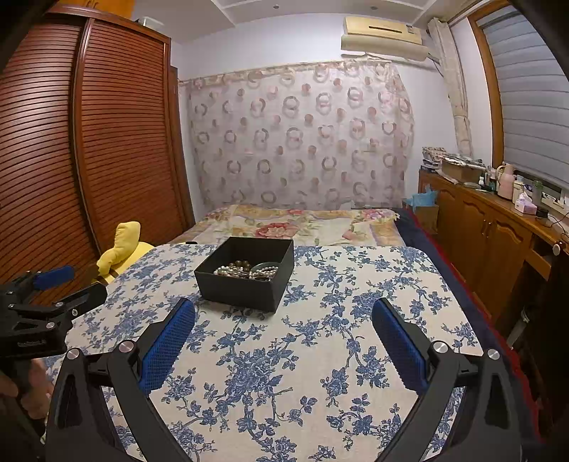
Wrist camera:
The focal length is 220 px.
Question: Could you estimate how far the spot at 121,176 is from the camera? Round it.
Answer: Approximately 0.84 m.

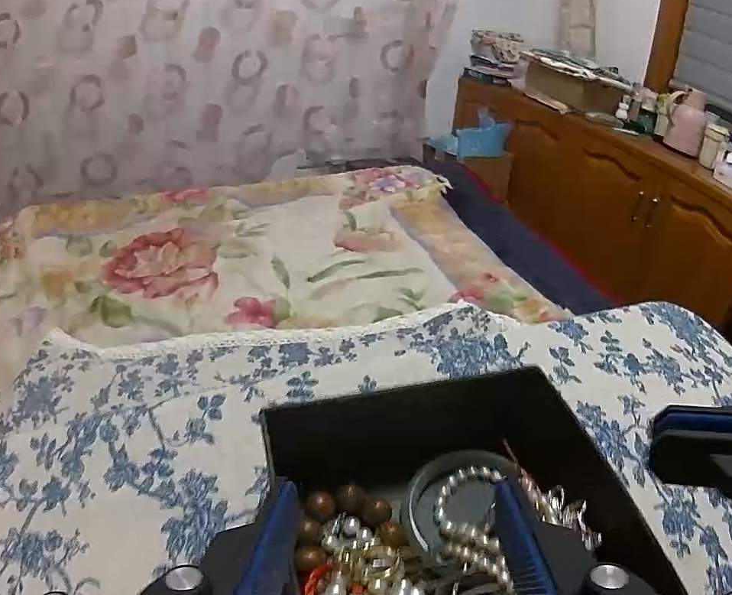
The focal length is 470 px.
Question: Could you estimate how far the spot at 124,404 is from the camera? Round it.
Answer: Approximately 0.51 m.

